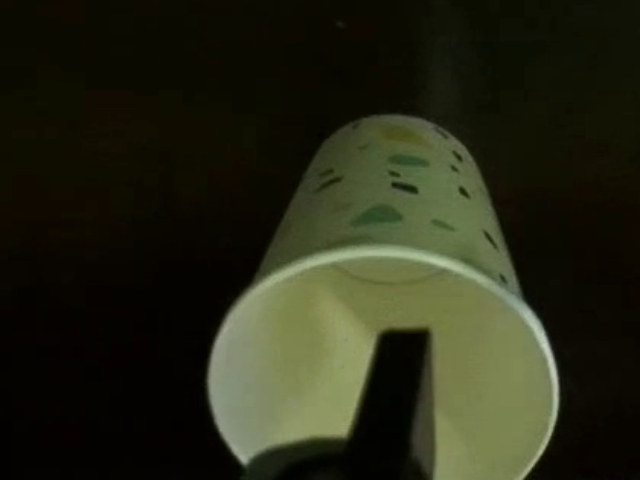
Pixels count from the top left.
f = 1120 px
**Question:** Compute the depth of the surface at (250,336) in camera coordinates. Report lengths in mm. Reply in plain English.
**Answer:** The camera sees the surface at (250,336) at a depth of 292 millimetres.

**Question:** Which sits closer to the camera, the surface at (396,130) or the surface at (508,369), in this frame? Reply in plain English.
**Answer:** Of the two, the surface at (396,130) and the surface at (508,369), the one nearest the camera is the surface at (508,369).

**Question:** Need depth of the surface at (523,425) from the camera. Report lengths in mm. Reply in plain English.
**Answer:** Measured from the camera, the surface at (523,425) is 289 millimetres away.

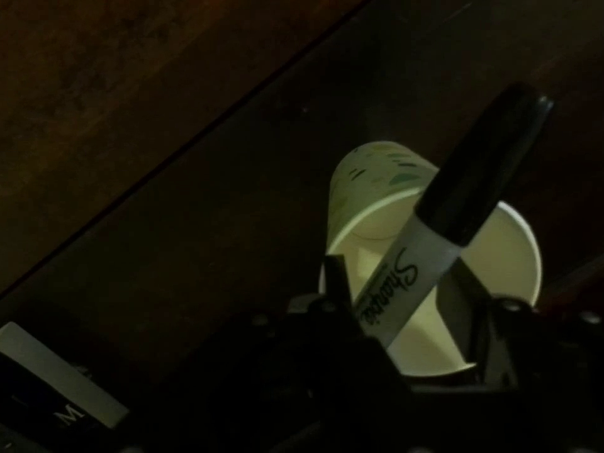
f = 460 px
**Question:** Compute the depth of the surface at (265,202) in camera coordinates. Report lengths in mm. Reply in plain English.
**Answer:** The camera sees the surface at (265,202) at a depth of 282 millimetres.

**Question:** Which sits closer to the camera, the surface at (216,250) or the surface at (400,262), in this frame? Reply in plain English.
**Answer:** Of the two, the surface at (216,250) and the surface at (400,262), the one nearest the camera is the surface at (400,262).

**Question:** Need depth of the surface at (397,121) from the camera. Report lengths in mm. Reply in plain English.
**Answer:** Measured from the camera, the surface at (397,121) is 263 millimetres away.

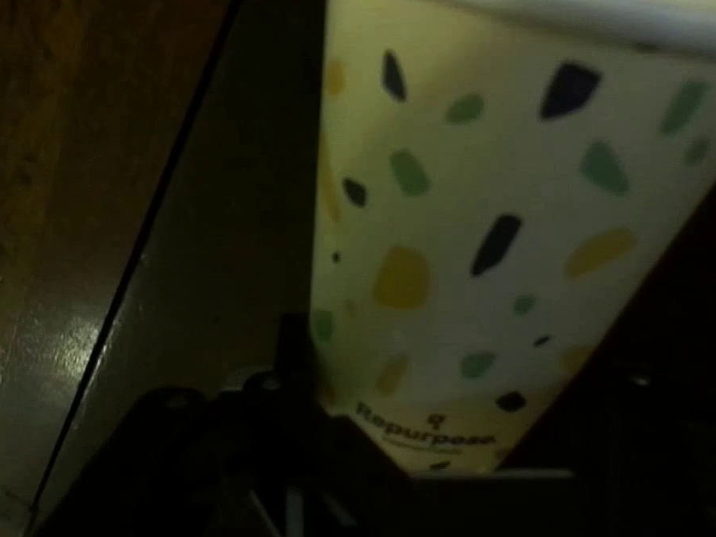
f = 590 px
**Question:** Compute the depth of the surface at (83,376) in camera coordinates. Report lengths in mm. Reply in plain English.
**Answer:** The camera sees the surface at (83,376) at a depth of 283 millimetres.

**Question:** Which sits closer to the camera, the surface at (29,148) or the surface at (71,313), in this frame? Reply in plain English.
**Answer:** Of the two, the surface at (29,148) and the surface at (71,313), the one nearest the camera is the surface at (29,148).

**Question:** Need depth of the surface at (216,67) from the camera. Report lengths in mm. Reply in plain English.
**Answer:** Measured from the camera, the surface at (216,67) is 177 millimetres away.

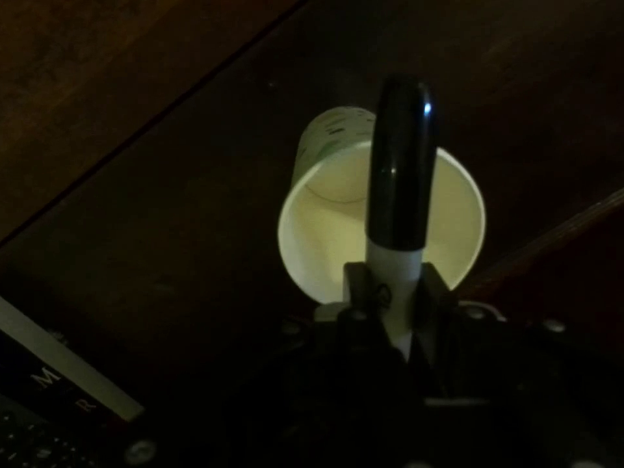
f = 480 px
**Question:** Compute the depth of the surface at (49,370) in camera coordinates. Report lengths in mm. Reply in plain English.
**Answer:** The camera sees the surface at (49,370) at a depth of 327 millimetres.

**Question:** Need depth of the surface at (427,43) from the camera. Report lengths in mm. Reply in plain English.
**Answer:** Measured from the camera, the surface at (427,43) is 275 millimetres away.

